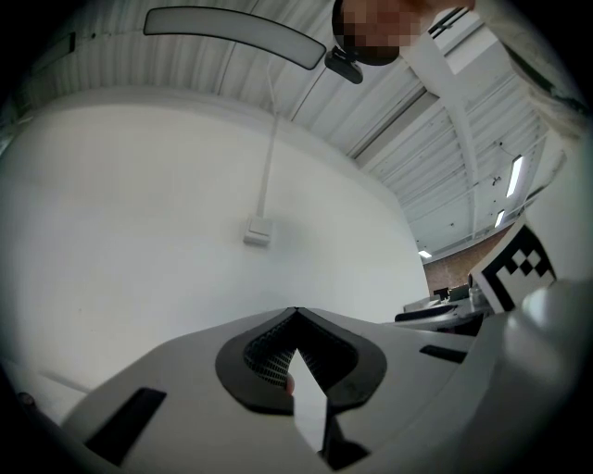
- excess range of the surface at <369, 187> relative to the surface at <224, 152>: 0.72 m
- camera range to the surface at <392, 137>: 0.96 m
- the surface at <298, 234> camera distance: 0.57 m
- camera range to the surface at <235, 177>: 0.53 m
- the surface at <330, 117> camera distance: 1.02 m
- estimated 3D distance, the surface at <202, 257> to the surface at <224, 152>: 0.50 m
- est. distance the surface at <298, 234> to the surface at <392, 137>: 1.31 m
